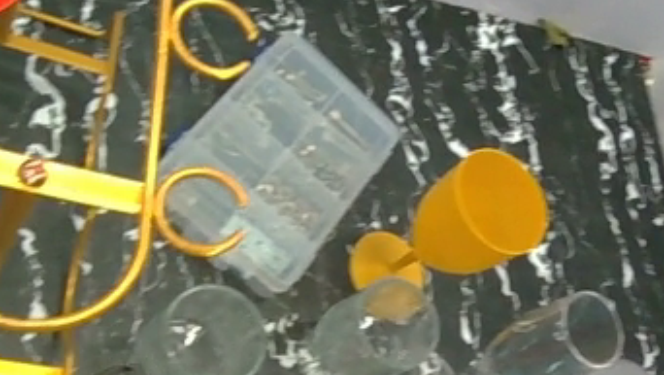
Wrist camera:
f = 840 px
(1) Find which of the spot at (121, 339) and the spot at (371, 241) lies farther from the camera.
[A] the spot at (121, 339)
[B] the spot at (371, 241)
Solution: B
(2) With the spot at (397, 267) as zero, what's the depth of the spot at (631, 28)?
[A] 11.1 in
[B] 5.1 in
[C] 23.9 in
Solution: A
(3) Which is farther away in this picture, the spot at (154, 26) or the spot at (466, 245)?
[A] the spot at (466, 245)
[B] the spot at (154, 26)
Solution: B
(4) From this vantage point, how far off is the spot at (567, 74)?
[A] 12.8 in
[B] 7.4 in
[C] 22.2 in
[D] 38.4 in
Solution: D
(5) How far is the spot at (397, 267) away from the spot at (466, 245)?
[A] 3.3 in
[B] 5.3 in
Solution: B
